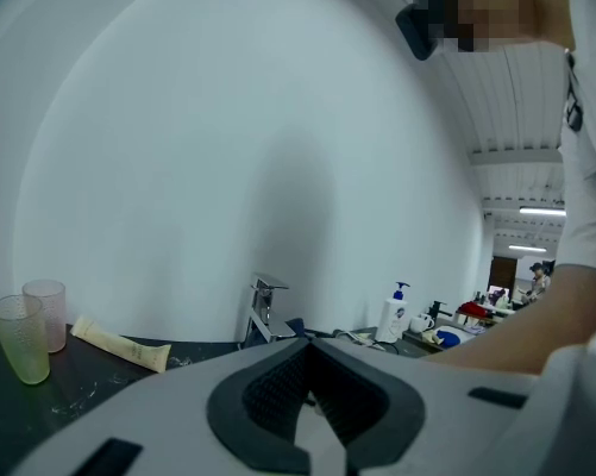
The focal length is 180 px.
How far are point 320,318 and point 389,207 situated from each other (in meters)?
0.493

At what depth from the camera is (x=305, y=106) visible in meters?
0.442

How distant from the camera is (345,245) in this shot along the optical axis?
54.7cm

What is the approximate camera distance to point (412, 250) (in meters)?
0.788

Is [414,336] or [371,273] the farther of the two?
[414,336]

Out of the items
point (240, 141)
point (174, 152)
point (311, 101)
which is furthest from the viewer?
point (311, 101)

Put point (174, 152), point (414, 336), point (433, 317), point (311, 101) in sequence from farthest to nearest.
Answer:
point (433, 317), point (414, 336), point (311, 101), point (174, 152)

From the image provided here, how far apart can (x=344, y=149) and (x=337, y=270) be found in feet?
1.246

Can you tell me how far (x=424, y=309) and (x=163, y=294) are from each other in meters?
1.353

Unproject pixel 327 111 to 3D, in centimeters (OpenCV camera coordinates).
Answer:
(8.7, -38.7, 48.3)

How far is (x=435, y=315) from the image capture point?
1.024m

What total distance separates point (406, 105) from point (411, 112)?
5.3cm

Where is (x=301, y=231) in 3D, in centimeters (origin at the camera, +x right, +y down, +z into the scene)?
(0.9, -1.7, 46.2)

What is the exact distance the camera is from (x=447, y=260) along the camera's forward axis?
44.44 inches

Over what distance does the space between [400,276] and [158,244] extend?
34.64 inches

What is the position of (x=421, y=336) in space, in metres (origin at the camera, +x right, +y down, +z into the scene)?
(0.693, 0.547, 0.797)

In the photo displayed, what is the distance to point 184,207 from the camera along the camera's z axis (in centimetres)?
32.2

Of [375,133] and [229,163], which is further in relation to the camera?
[375,133]

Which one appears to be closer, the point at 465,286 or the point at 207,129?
the point at 207,129

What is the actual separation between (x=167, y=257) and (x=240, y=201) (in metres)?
0.189

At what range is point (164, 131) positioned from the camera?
0.286 metres

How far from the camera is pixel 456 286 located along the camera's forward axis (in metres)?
1.398

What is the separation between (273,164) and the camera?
0.411 metres
